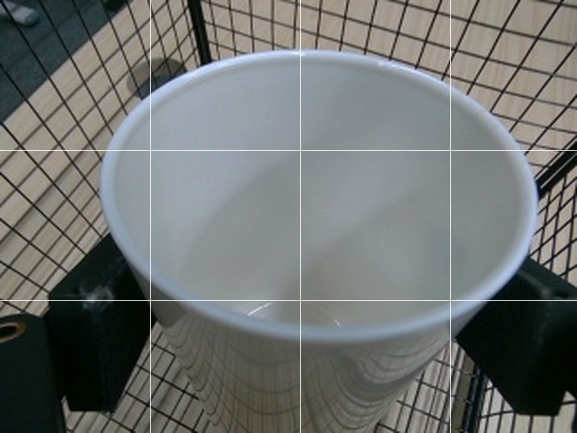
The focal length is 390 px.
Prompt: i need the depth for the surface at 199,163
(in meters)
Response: Approximately 0.088 m.

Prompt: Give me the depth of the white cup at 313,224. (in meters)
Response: Approximately 0.115 m.

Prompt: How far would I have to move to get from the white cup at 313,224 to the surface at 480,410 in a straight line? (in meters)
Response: Approximately 0.144 m.

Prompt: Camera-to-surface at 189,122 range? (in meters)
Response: Approximately 0.080 m.

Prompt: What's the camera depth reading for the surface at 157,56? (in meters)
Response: Approximately 0.325 m.

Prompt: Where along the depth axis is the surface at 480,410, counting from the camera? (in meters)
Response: Approximately 0.190 m.

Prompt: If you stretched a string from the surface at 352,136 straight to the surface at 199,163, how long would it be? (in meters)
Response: Approximately 0.036 m.

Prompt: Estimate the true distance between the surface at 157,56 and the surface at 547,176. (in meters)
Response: Approximately 0.293 m.

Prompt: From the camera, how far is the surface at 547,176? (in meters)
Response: Approximately 0.199 m.

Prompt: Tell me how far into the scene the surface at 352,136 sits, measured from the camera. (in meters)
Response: Approximately 0.094 m.

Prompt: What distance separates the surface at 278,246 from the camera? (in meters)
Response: Approximately 0.124 m.

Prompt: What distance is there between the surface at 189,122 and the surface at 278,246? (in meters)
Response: Approximately 0.056 m.

